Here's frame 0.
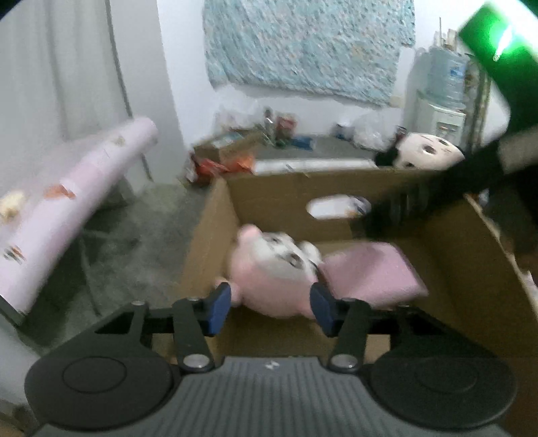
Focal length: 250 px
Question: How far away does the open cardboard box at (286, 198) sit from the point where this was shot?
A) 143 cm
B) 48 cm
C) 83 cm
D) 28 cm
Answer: D

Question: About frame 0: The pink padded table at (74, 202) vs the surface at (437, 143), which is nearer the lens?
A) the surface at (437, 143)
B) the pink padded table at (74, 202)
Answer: A

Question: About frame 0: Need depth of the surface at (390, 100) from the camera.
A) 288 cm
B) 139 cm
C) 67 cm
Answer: B

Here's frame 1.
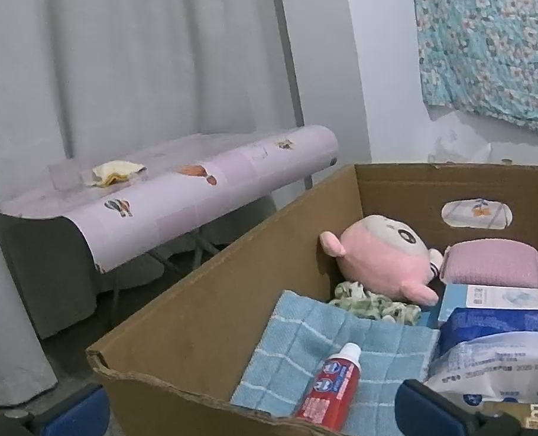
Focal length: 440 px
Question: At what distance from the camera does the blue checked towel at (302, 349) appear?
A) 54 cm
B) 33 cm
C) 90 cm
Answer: B

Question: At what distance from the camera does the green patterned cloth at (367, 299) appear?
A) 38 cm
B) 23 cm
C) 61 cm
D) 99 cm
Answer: A

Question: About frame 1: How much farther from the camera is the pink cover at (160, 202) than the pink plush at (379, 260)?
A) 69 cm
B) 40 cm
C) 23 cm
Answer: B

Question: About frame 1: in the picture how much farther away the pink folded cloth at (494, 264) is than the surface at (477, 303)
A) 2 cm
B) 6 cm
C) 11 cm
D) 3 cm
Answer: B

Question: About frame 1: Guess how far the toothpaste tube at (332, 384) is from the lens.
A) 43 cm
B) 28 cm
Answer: B

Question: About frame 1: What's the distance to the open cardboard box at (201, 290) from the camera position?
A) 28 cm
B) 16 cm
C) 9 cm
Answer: A

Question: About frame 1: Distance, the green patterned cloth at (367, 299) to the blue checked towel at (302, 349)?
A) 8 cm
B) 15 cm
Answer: A

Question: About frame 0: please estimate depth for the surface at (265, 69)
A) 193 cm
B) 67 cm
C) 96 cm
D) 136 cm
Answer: D

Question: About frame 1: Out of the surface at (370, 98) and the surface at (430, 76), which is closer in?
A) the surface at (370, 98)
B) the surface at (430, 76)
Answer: A

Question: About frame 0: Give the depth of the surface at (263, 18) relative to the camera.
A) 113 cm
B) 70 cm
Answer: A

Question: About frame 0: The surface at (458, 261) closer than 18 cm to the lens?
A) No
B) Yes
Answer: A

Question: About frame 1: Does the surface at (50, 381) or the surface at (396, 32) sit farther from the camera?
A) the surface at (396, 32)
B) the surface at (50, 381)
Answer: A

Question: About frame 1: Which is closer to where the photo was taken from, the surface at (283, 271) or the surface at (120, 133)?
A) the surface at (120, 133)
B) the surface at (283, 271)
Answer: B

